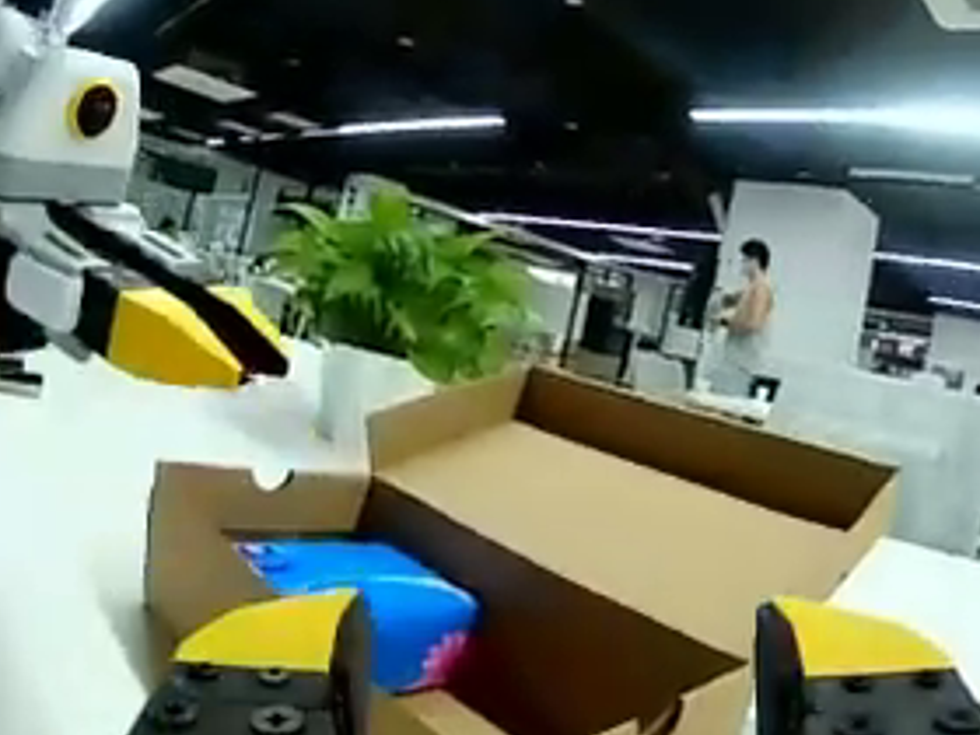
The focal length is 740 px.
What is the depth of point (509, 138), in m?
5.52
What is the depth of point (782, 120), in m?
4.24
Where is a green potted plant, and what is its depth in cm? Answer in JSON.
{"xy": [411, 295], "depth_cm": 89.2}
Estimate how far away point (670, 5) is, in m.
3.37
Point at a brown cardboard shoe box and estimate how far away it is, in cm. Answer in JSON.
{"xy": [621, 530], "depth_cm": 38.9}
